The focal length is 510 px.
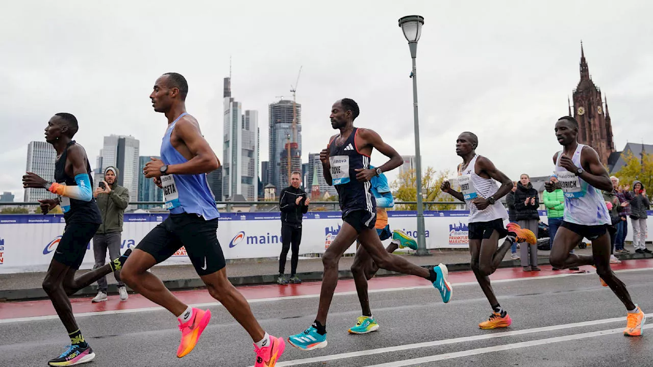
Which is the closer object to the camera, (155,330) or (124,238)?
(155,330)

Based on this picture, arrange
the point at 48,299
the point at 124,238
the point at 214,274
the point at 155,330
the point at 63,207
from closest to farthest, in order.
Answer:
1. the point at 214,274
2. the point at 63,207
3. the point at 155,330
4. the point at 48,299
5. the point at 124,238

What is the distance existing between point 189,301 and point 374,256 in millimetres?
3668

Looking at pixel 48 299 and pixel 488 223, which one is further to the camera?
pixel 48 299

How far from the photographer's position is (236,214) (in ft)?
40.4

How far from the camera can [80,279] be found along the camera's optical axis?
4.74 metres

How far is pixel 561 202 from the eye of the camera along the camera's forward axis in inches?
479

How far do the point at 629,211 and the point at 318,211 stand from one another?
30.0 ft

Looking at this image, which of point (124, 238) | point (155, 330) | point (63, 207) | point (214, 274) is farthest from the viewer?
point (124, 238)

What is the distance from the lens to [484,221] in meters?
5.70

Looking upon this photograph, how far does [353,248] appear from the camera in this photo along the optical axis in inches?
559

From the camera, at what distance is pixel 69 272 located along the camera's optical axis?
455 centimetres

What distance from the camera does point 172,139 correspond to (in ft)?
12.4

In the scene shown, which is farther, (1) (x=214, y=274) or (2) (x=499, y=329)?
(2) (x=499, y=329)

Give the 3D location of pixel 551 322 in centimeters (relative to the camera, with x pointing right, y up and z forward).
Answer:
(249, -154, 562)

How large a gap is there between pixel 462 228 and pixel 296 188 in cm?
719

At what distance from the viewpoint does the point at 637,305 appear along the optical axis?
6.71 m

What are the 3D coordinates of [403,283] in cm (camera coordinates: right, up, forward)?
(143, -185, 938)

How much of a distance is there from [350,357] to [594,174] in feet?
10.5

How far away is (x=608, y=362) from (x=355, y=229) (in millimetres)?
2353

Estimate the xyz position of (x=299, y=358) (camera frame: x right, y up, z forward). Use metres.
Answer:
(-0.23, -1.47, 4.26)

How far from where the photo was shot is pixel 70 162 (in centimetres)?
468

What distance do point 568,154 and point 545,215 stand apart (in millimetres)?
12724
